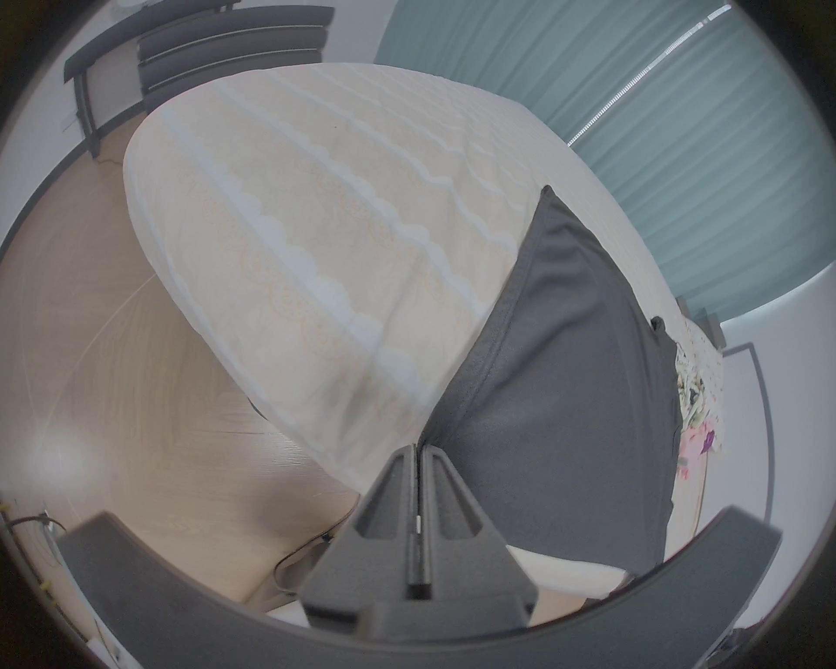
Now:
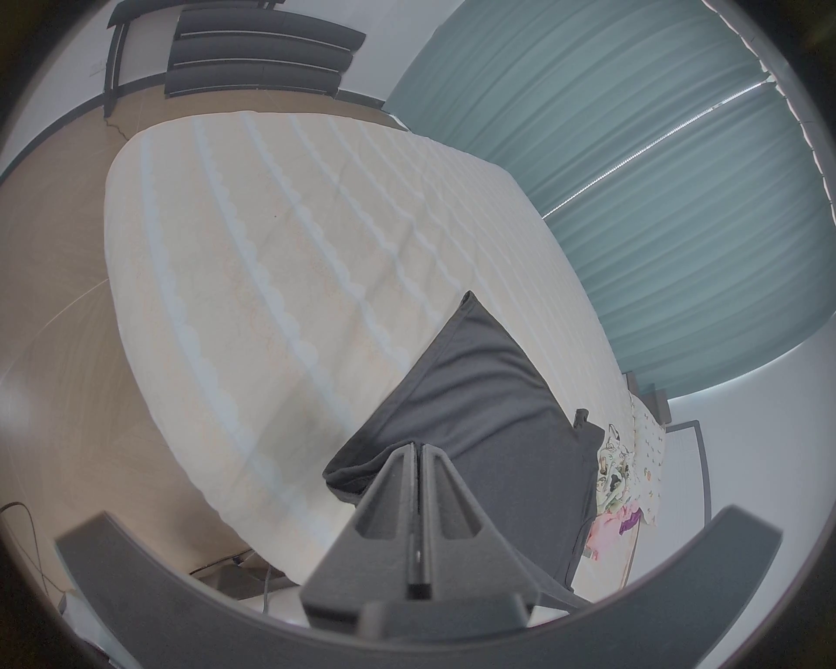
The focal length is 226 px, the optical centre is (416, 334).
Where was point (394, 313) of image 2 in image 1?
[482, 204]
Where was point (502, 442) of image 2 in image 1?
[608, 338]
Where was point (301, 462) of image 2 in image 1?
[438, 354]
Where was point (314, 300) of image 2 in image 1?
[404, 188]
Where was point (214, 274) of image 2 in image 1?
[286, 171]
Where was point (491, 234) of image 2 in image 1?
[532, 151]
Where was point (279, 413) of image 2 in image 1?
[400, 296]
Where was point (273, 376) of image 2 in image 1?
[384, 257]
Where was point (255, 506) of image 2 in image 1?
[388, 426]
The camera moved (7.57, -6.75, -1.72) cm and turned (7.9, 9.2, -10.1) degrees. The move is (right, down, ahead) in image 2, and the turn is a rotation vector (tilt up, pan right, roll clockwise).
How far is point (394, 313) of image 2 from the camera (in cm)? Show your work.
Match in image 1: (482, 204)
Lens distortion: too large to triangulate
Depth by eye ~ 24.6 cm
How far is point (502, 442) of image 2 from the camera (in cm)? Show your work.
Match in image 1: (608, 338)
Lens distortion: too large to triangulate
Depth by eye ~ 27.2 cm
